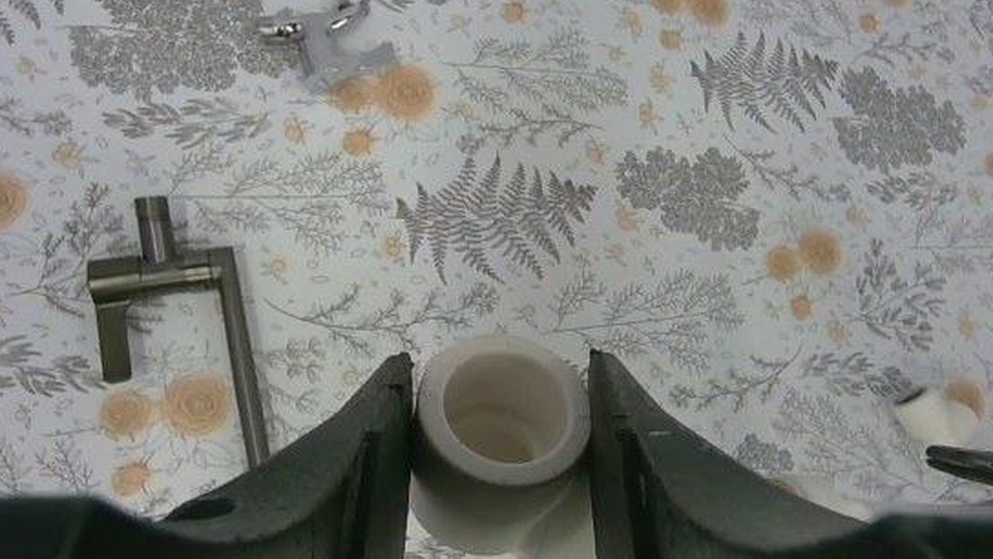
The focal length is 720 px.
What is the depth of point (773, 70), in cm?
63.6
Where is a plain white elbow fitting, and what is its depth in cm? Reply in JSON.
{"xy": [501, 481], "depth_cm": 12.6}
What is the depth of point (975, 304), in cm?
63.8
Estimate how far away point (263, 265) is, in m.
0.480
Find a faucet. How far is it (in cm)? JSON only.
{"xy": [165, 271], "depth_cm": 43.8}
